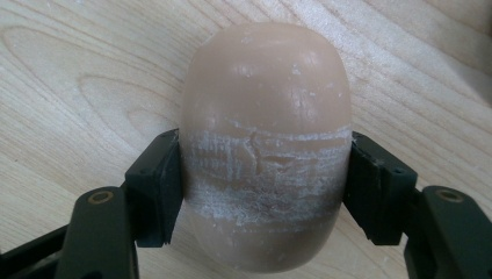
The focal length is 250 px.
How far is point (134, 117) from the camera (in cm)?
10.0
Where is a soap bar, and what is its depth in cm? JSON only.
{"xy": [265, 130], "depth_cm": 6.9}
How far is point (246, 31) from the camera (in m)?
0.071
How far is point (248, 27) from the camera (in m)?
0.073
